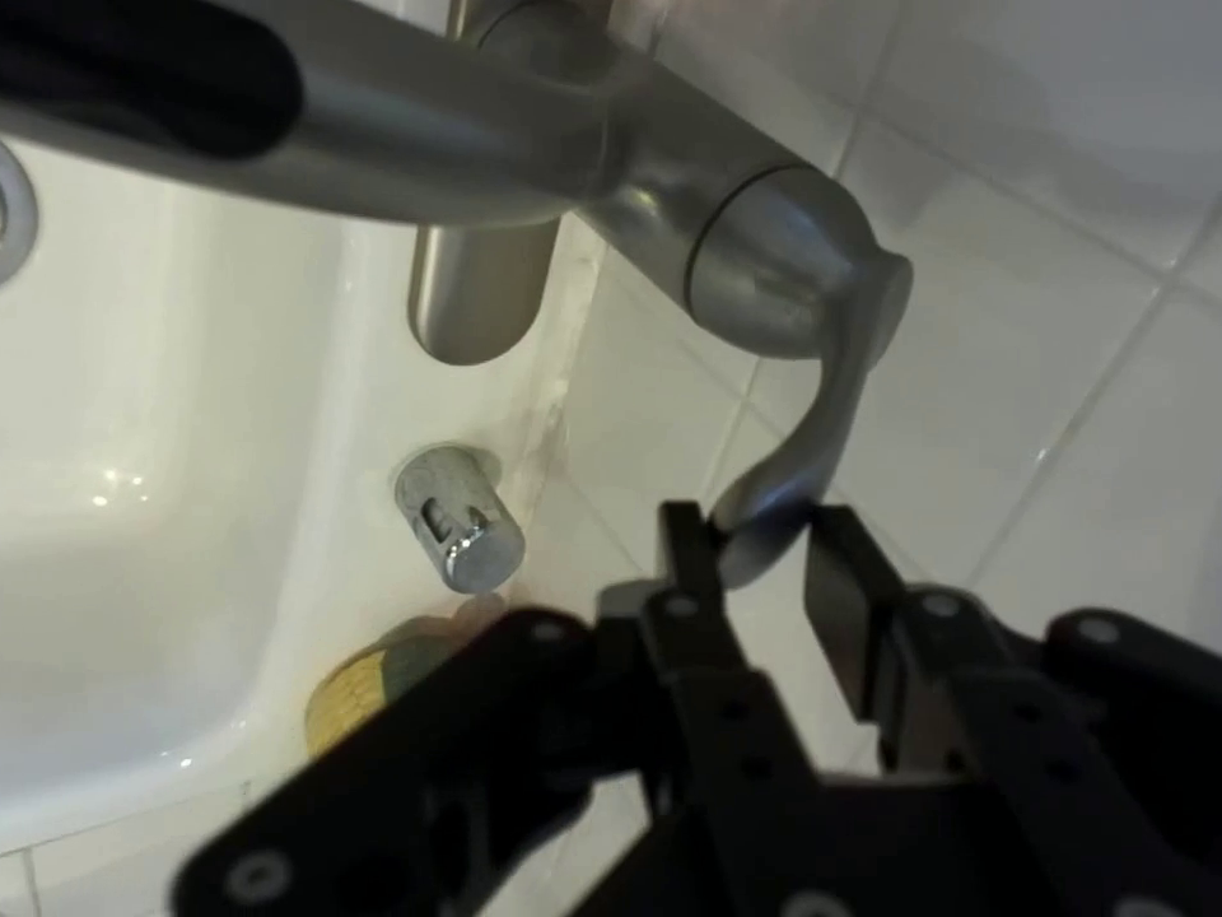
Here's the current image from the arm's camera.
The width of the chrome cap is 4.2 cm.
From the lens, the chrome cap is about 42.7 cm away.
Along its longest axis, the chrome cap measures 7.6 cm.
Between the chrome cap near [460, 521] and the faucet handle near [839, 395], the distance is 26.3 cm.
